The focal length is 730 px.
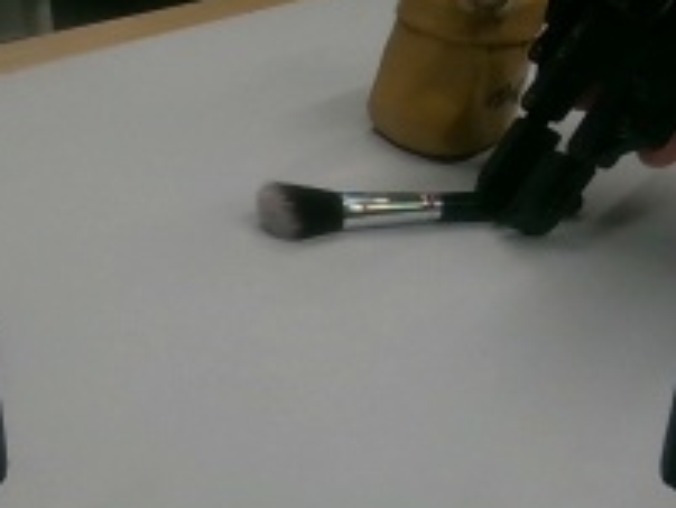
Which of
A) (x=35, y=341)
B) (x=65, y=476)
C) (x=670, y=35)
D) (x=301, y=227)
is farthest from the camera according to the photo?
(x=301, y=227)

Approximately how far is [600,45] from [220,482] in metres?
0.23

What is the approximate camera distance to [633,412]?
251 mm

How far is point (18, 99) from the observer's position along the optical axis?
1.285 ft

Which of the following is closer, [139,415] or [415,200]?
[139,415]

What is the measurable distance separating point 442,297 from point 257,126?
0.16m

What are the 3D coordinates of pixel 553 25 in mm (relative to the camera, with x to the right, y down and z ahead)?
(91, -98, 333)

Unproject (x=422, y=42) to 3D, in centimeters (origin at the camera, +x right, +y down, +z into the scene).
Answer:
(3.9, -10.1, 36.4)

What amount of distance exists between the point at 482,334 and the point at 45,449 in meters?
0.16

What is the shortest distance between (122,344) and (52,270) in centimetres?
5.2

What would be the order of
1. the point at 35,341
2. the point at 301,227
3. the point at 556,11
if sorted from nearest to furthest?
1. the point at 35,341
2. the point at 301,227
3. the point at 556,11

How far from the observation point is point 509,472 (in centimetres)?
22.0

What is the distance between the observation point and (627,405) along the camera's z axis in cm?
25.2

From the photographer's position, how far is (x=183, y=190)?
33.4 centimetres

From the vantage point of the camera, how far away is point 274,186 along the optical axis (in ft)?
1.02

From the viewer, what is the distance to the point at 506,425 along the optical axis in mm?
236

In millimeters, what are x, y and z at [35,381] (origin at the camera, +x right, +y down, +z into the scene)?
(-96, 40, 221)

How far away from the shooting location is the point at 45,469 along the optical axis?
0.19 meters

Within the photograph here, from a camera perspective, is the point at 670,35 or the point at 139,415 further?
the point at 670,35

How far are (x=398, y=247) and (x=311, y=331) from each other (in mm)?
72

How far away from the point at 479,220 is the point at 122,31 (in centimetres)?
33.9

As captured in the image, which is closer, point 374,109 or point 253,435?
point 253,435

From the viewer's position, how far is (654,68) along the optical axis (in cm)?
28.0
